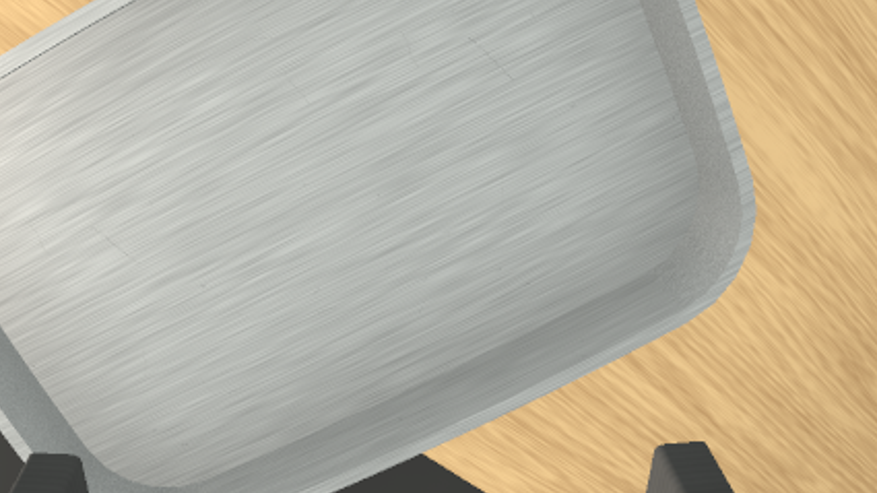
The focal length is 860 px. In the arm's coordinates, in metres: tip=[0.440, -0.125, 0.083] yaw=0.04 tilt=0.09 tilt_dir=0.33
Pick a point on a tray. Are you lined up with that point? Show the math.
Tray: at (331, 180)
Going straight down, the gripper lands at: (326, 219)
Offset right in the image: about 0.001 m
Offset up in the image: about 0.012 m
Image right, in the arm's axes = (cos(yaw), sin(yaw)) = (cos(0.04), sin(0.04)) = (0.999, 0.040)
Image up, in the arm's axes = (-sin(yaw), cos(yaw)) = (-0.040, 0.999)
Move = offset right * image right + offset up * image up = 0.001 * (0.999, 0.040) + 0.012 * (-0.040, 0.999) = (0.001, 0.012) m
Goal = tip + move = (0.440, -0.125) + (0.001, 0.012) = (0.441, -0.113) m
Distance to move = sqrt(0.001^2 + 0.012^2) = 0.012 m
Lined up (within 0.02 m)? 0.012 < 0.02, so yes
